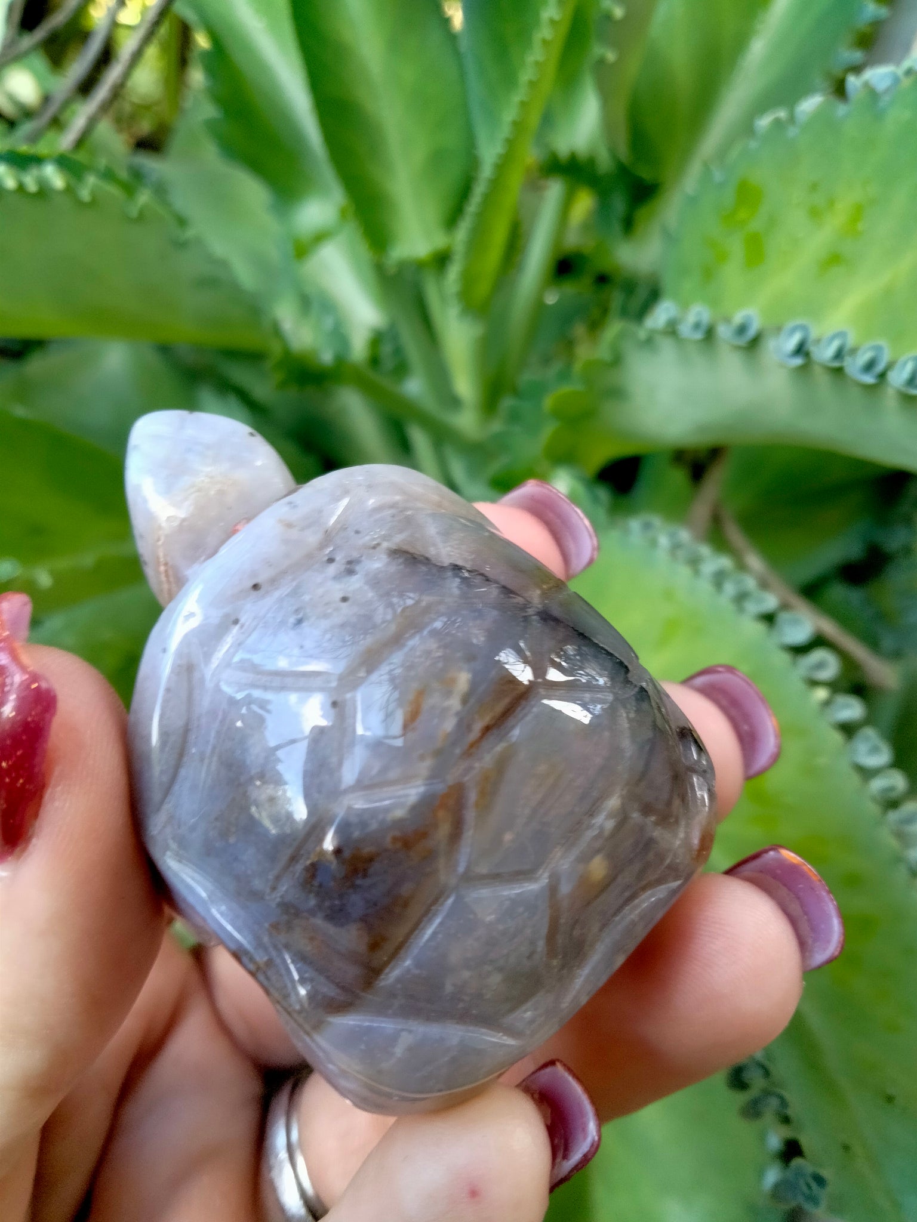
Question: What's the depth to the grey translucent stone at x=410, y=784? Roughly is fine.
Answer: Its depth is about 11 cm.

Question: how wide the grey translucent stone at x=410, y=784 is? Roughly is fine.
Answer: That'd be about 5 cm.

